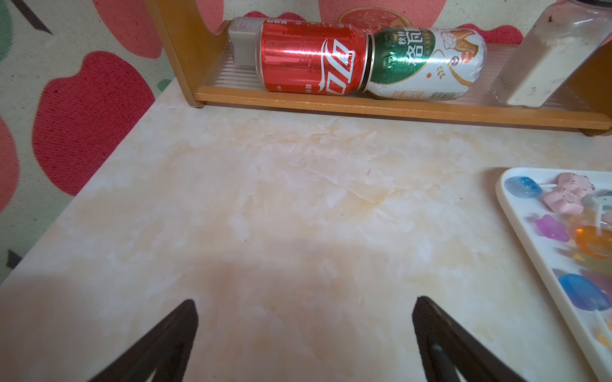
1. Which direction and how far sideways to align the fingertips with the jar at pixel (538, 65)?
A. left 237 mm
B. right 237 mm
B.
2. Which direction and how far sideways to align the fingertips with the white tray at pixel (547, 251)?
A. left 192 mm
B. right 192 mm
B.
3. How far ahead, along the approach direction, is the white tray from the gripper fingers?
A. 133 mm
B. 539 mm
C. 267 mm
D. 66 mm
D.
4. how much further forward from the jaw tips to the jar at pixel (538, 65)
A. 179 mm
B. 370 mm
C. 1583 mm
D. 766 mm
A.
